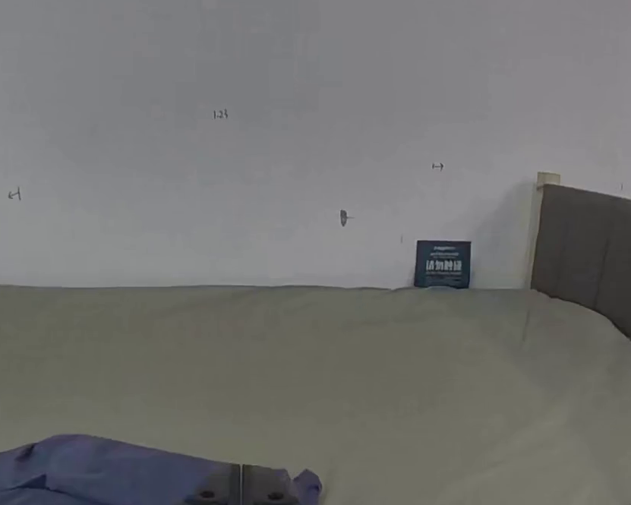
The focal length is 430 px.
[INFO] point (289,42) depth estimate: 109 centimeters
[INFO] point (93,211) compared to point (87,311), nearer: point (87,311)
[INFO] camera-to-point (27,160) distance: 106 centimeters
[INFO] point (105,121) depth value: 107 centimeters
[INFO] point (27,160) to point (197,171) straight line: 52 centimeters
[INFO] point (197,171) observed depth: 113 centimeters
